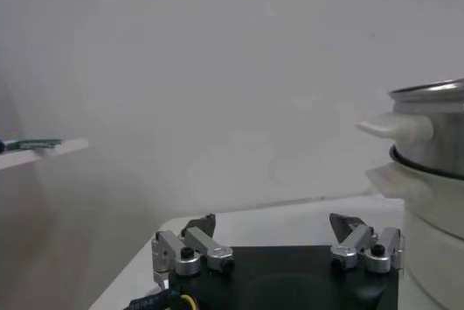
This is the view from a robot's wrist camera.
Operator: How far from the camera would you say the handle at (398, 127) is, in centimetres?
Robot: Approximately 26.8 cm.
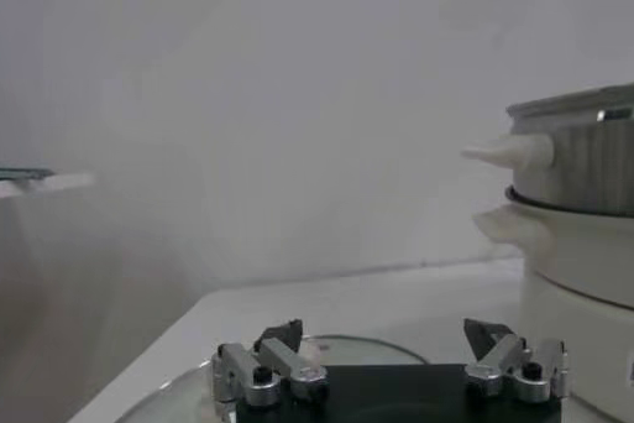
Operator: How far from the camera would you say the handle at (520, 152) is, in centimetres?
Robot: Approximately 28.1 cm.
